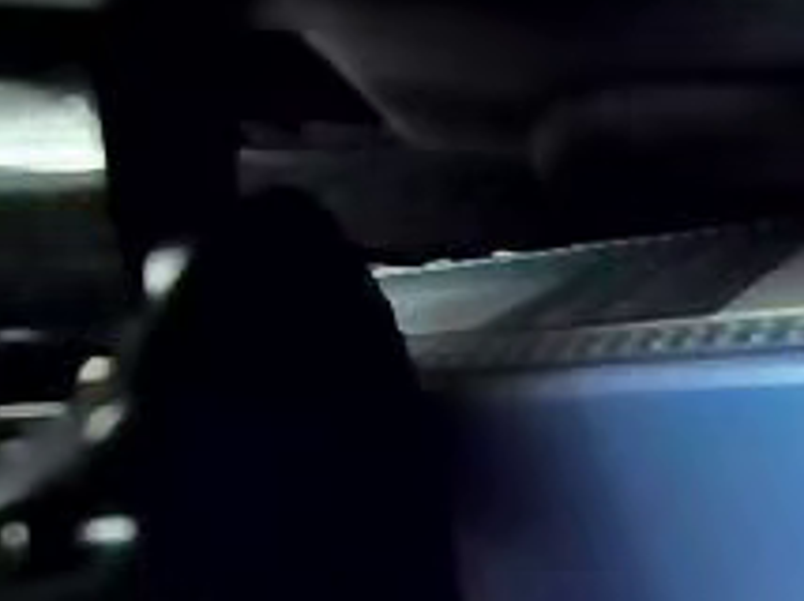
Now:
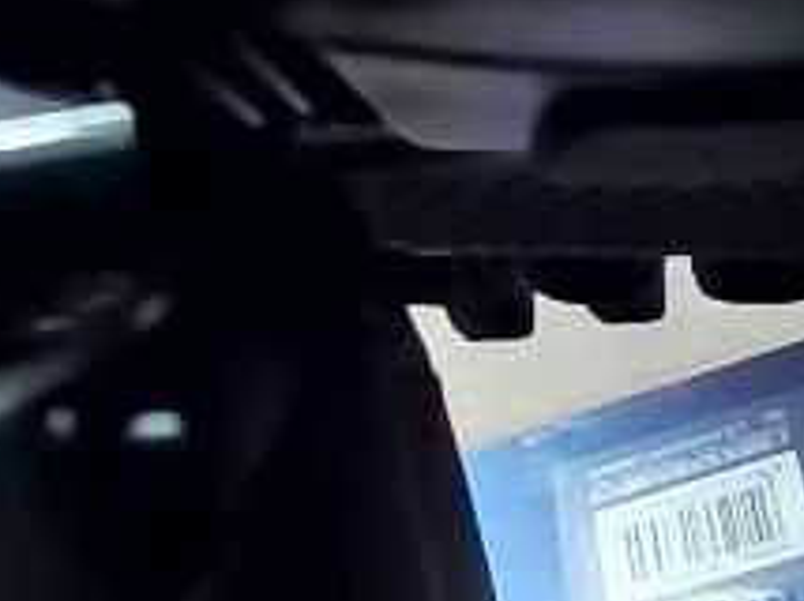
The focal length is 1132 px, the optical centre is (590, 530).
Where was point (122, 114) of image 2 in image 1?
moved
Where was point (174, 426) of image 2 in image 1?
on the gripper
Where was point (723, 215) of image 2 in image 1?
on the gripper
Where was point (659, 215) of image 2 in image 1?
on the gripper
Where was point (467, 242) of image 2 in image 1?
on the gripper
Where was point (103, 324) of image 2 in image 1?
on the gripper
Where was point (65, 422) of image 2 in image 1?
on the gripper
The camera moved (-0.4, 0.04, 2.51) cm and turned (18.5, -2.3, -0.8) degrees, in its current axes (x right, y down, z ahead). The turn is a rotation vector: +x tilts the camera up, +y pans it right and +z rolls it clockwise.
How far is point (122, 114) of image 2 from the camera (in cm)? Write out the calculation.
In image 1: it moved, so can't triangulate
Depth by eye ≈ 5.0 cm
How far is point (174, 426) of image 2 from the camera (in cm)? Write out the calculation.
In image 1: it moves with the camera, so can't triangulate
Depth by eye ≈ 5.0 cm
